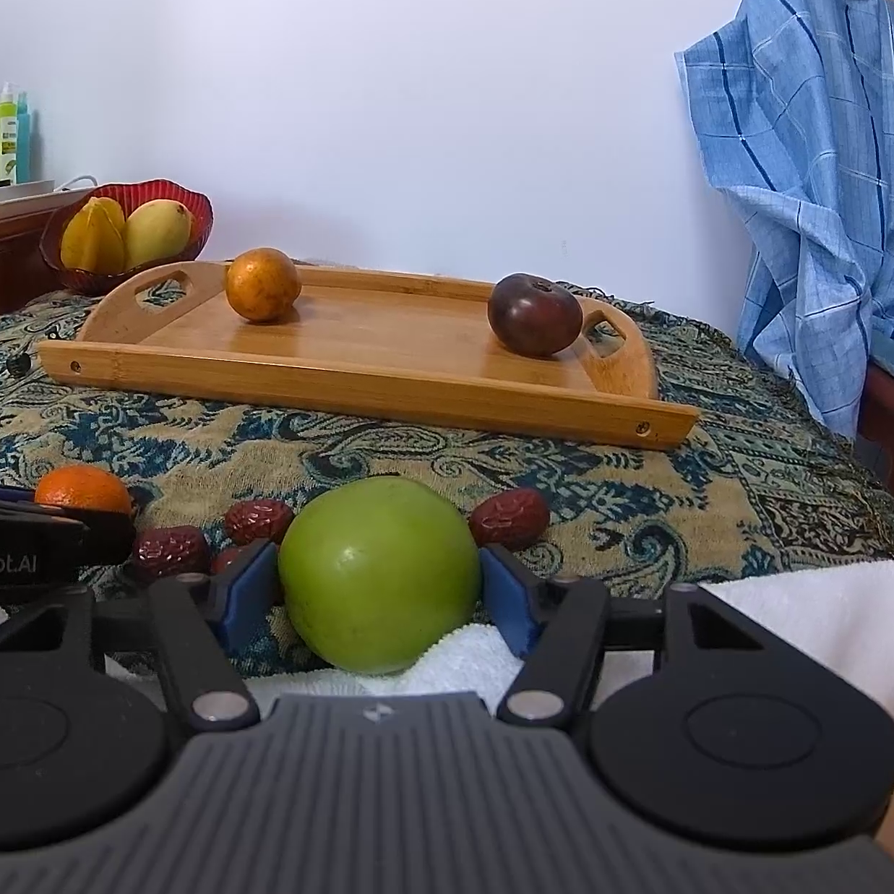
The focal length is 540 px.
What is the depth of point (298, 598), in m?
0.119
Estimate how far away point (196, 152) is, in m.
0.714
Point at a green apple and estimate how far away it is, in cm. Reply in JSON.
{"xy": [379, 571], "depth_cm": 11.3}
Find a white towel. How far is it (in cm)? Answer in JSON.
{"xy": [820, 624], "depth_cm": 12.3}
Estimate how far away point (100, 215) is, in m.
0.470
